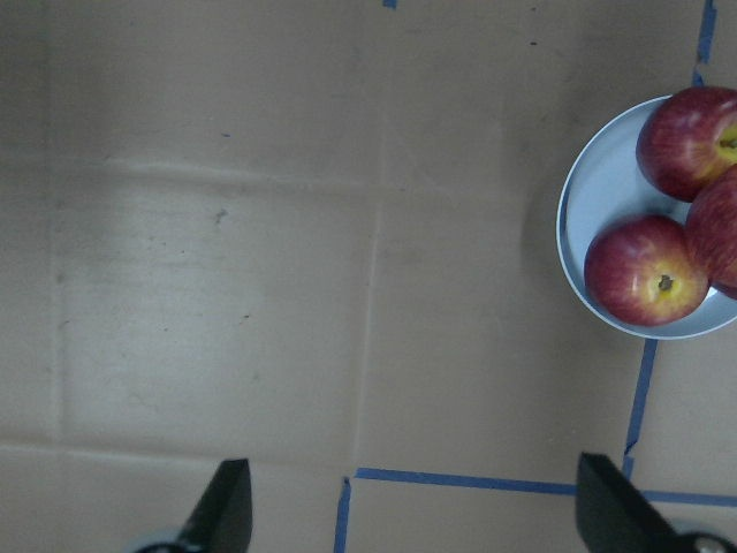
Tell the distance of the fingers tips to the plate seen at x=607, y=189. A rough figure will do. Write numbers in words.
three hundred twenty millimetres
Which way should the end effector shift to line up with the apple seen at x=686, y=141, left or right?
right
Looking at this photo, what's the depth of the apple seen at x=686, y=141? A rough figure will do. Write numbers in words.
three hundred thirty-eight millimetres
